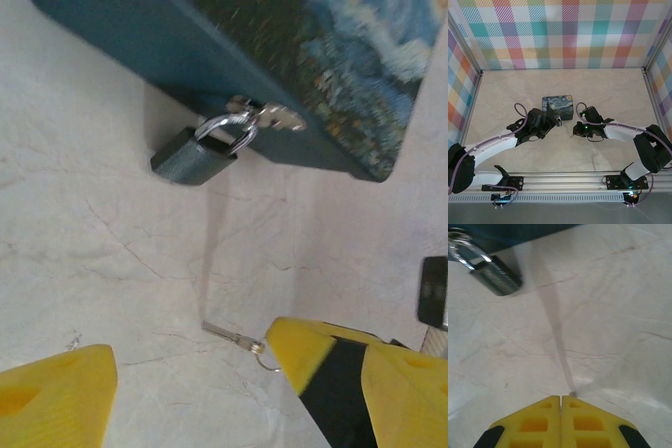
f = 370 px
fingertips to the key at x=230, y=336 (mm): 161
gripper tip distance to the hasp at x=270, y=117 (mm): 97
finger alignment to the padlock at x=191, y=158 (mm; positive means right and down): -21, -27
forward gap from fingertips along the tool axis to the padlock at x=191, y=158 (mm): 94
